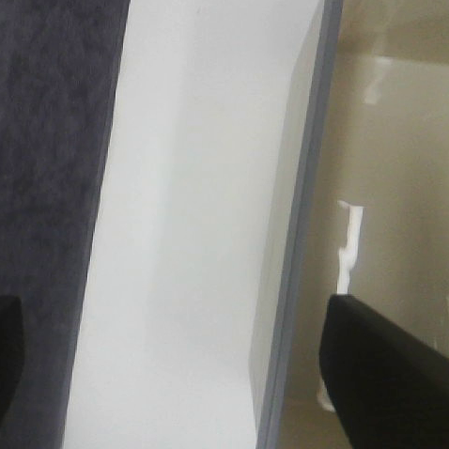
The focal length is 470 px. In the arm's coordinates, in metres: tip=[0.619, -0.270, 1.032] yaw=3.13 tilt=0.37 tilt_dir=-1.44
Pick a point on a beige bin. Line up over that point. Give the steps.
Beige bin: at (398, 186)
Going straight down, the gripper lands at: (181, 243)
Error right in the picture ≈ 0.188 m
Error up in the picture ≈ 0.053 m
Picture right, in the arm's axes = (cos(yaw), sin(yaw)) = (cos(3.13), sin(3.13)) = (-1.000, 0.012)
Picture up, in the arm's axes = (-sin(yaw), cos(yaw)) = (-0.012, -1.000)
Move = error right × picture right + error up × picture up = 0.188 × (-1.000, 0.012) + 0.053 × (-0.012, -1.000) = (-0.189, -0.051) m
Goal = tip + move = (0.619, -0.270) + (-0.189, -0.051) = (0.430, -0.321) m
Length of the move = √((-0.189)² + (-0.051)²) = 0.196 m
Lined up before moving (within 0.02 m)? 0.196 ≥ 0.02, so no
